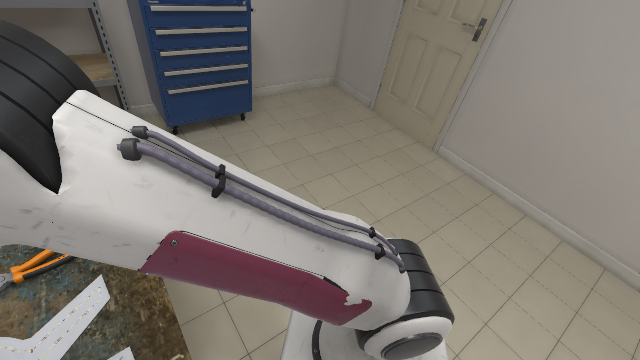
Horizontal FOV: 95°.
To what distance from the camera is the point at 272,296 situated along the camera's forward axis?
0.230 meters

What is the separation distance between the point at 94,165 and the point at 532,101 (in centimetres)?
240.7

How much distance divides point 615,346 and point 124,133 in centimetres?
227.7

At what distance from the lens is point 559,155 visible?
190.8 cm

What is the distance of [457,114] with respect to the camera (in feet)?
7.811

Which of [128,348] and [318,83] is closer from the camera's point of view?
[128,348]

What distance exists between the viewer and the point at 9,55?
0.138 m

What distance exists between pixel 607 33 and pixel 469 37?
0.767 metres

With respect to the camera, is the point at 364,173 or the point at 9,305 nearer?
the point at 9,305

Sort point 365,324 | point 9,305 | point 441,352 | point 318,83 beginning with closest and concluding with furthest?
point 365,324 < point 441,352 < point 9,305 < point 318,83

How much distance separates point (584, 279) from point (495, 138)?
1.054 m

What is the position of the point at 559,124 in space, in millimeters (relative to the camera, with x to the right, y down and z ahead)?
(1525, -353, 1859)

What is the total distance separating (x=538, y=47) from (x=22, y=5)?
9.268ft

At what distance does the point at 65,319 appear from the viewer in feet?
1.792

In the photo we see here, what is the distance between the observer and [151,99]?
7.918 feet

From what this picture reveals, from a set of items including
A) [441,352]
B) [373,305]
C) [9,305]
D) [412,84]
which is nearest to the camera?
[373,305]

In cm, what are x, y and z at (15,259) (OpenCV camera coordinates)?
(-64.7, 16.9, 62.0)

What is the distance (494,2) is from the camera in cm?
194.4

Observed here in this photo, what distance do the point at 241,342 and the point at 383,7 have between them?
279.9 cm

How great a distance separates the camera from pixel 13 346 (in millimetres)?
504

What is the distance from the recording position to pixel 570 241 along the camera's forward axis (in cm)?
199.3

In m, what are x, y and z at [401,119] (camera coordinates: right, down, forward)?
(0.797, -0.592, 2.855)

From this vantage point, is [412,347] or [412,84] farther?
[412,84]
